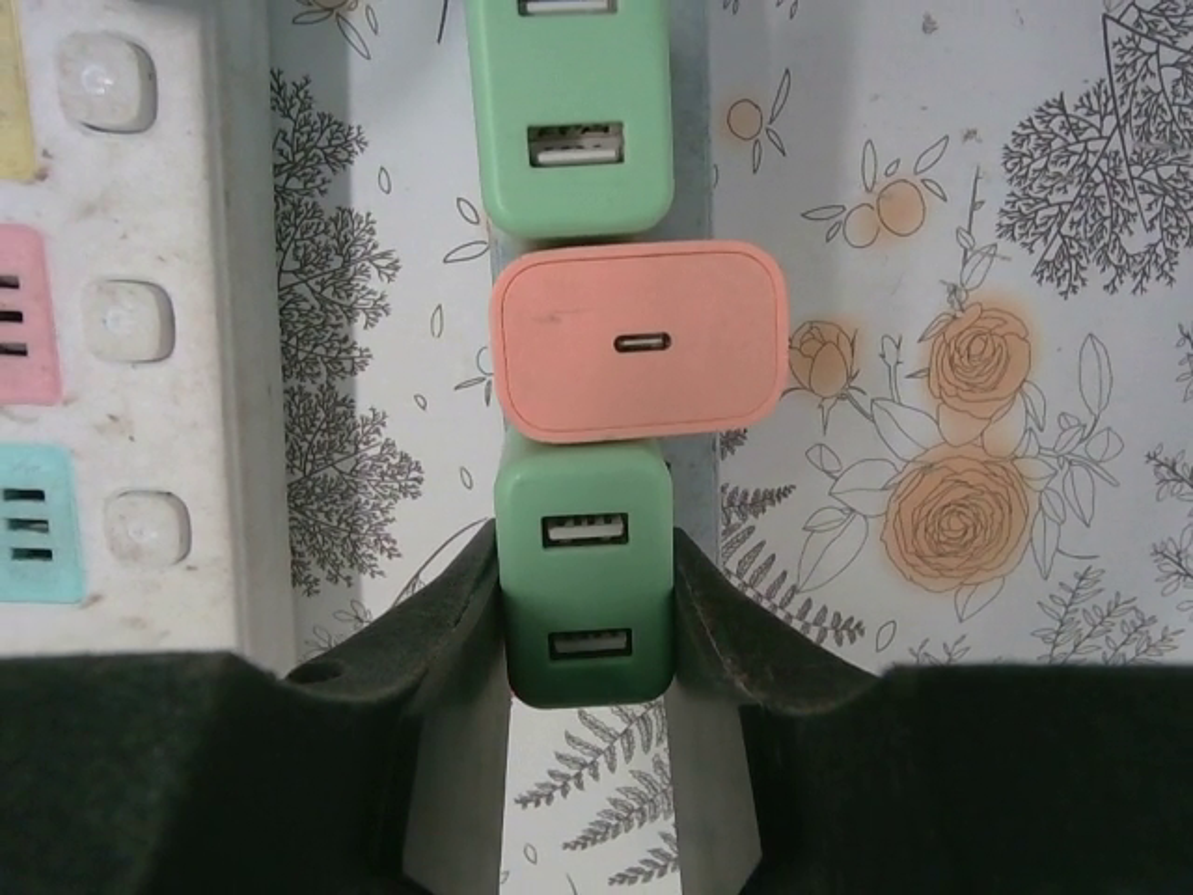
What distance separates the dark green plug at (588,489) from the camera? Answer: Approximately 108 mm.
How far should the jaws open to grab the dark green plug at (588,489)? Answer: Approximately 26 mm.
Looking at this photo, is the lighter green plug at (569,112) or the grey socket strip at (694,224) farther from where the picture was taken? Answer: The grey socket strip.
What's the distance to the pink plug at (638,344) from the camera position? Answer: Approximately 107 mm.
